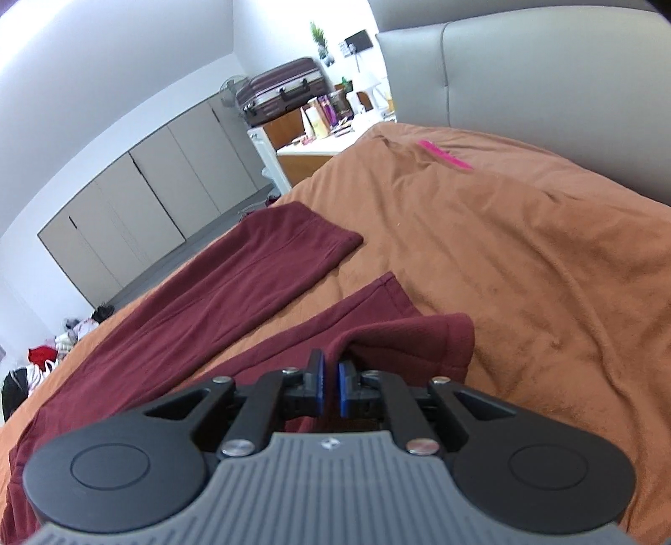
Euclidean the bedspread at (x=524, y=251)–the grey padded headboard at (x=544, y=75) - 0.371m
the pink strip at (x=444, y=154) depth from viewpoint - 0.488m
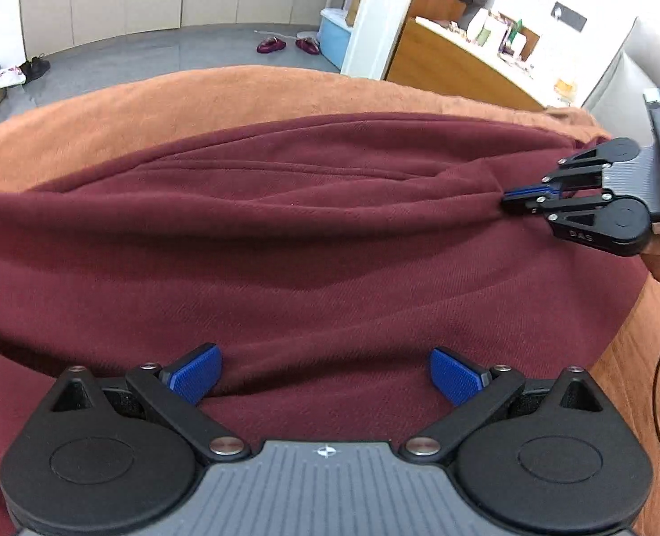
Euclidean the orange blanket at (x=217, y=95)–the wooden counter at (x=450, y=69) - 1.052m
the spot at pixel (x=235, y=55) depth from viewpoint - 1.734m
